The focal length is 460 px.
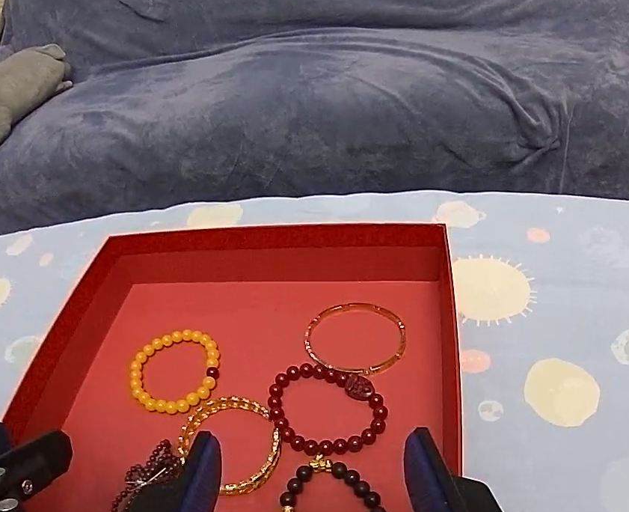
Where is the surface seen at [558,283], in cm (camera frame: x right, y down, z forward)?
(17.0, 1.4, 29.3)

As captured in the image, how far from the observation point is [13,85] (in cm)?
95.0

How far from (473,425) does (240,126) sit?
68.5 centimetres

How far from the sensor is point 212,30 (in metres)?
1.087

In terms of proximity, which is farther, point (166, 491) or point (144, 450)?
point (144, 450)

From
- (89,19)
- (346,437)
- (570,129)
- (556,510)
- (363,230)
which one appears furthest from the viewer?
(89,19)

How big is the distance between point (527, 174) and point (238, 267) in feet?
2.118

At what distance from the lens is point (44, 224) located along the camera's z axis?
90.9 cm

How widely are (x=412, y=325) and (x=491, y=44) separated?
84.1 centimetres

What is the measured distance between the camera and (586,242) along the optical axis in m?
0.322

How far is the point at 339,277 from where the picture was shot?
1.037ft

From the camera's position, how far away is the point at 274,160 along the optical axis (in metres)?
0.806

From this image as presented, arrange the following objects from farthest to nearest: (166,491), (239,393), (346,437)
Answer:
(239,393), (346,437), (166,491)

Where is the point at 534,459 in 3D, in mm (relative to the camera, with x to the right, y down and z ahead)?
(114, 100, 201)

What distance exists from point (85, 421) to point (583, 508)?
0.960ft

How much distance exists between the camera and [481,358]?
0.256m

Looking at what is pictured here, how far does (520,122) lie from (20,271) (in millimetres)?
766

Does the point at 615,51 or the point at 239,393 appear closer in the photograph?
the point at 239,393

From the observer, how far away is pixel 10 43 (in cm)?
124.1

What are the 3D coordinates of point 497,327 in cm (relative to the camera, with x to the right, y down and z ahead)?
(11.5, 4.2, 27.2)

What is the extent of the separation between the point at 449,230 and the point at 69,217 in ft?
2.733

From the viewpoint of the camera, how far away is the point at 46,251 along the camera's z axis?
1.396ft

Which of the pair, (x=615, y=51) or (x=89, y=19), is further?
(x=89, y=19)
